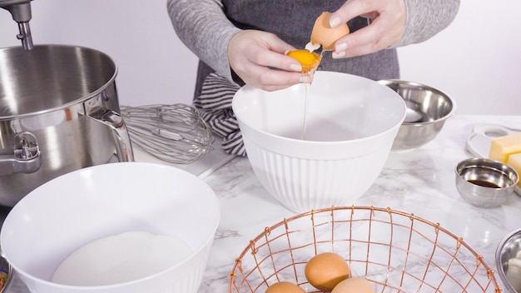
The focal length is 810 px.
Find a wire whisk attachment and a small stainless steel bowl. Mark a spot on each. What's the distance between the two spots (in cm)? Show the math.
Wire whisk attachment: at (169, 131), depth ≈ 117.1 cm
Small stainless steel bowl: at (420, 112), depth ≈ 120.8 cm
Difference in the image plane ≈ 37.0 cm
Depth difference = 120.8 − 117.1 = 3.7 cm
Distance = √(difference in the image plane² + depth difference²) = √(37.0² + 3.7²) = 37.2 cm
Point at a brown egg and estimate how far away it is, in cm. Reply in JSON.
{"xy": [327, 32], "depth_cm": 97.8}
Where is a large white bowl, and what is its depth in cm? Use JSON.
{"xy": [327, 141], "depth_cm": 94.9}
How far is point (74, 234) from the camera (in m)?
0.907
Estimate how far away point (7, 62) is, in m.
1.087
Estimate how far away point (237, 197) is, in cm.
105.1
